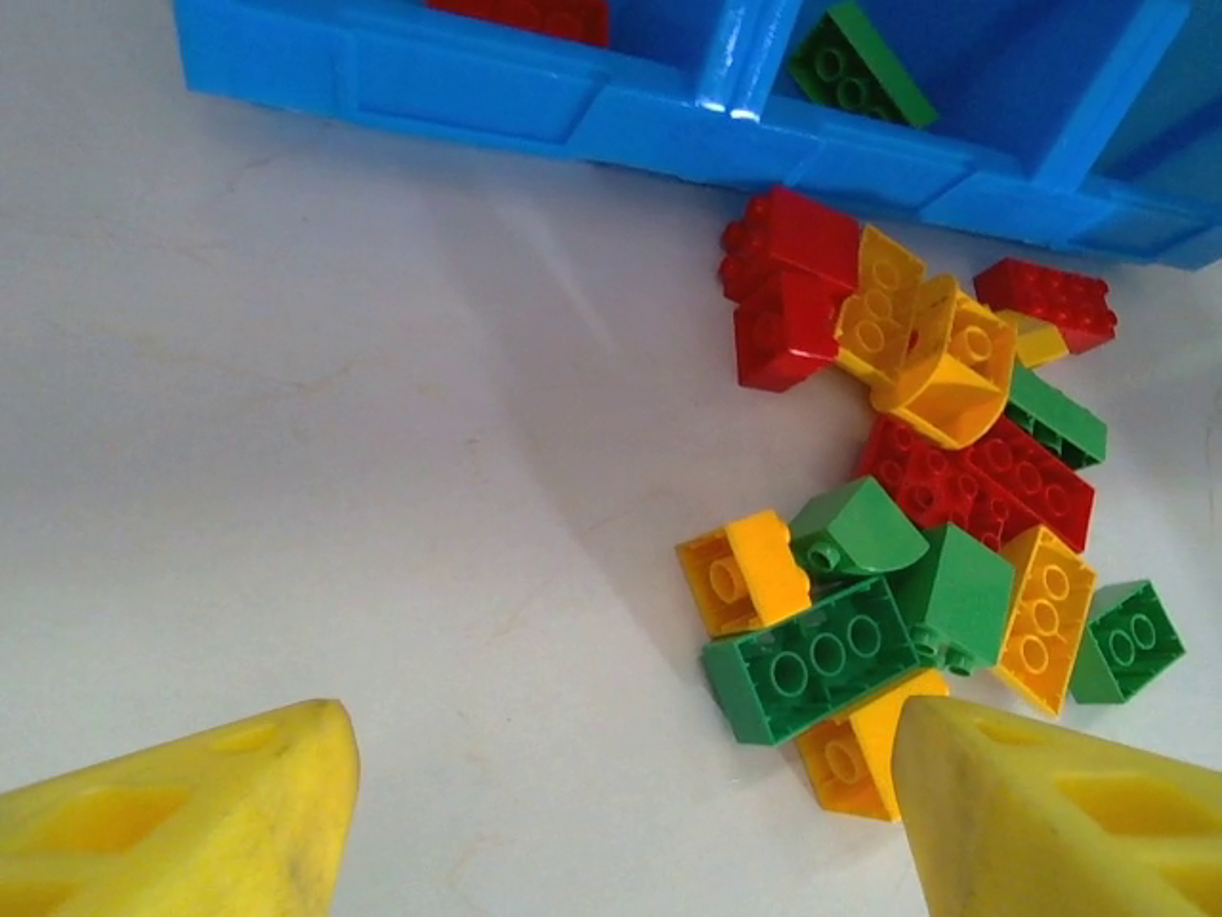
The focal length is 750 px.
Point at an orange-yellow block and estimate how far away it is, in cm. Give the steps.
Position in the image: (749, 583)
Edge pixels: (725, 527), (767, 625)
Size in pixels = sqrt((767 - 725)^2 + (625 - 527)^2) = 107 px
Physical size: about 3.0 cm
Depth = focal length * physical size / size in pixels = 750 * 3.0 / 107 = 21.0 cm
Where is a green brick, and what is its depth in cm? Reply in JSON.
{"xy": [795, 673], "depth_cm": 22.5}
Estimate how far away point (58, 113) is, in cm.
21.0
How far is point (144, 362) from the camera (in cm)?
19.9
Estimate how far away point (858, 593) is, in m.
0.247
